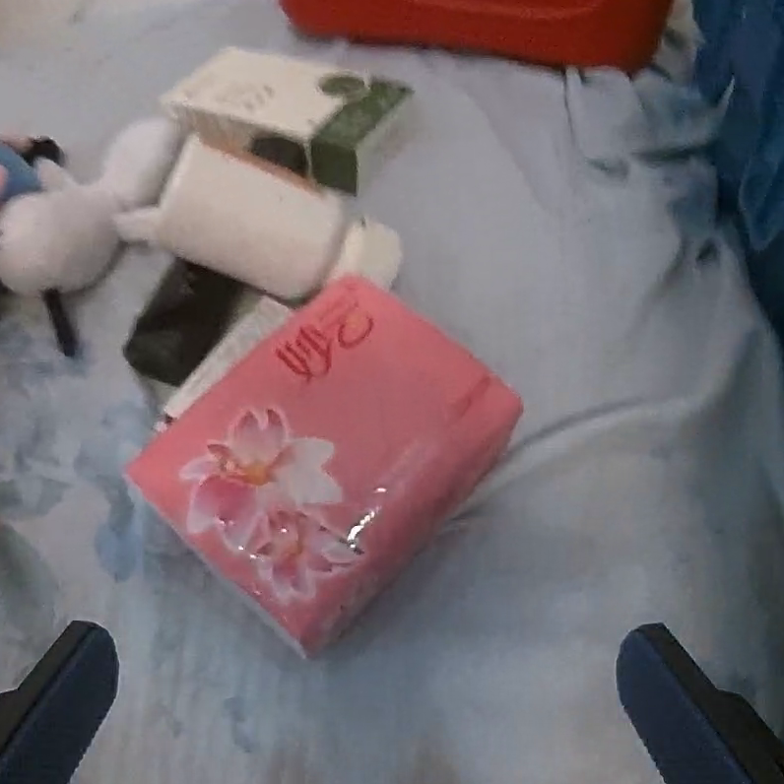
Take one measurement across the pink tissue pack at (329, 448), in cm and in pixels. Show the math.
Real size ≈ 10.9 cm
Endpoints: (215, 568), (441, 331)
Size in pixels = √((441 − 215)² + (568 − 331)²) = 327 px
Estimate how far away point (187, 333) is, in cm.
25.0
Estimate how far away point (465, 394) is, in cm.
19.8
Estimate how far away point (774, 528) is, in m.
0.218
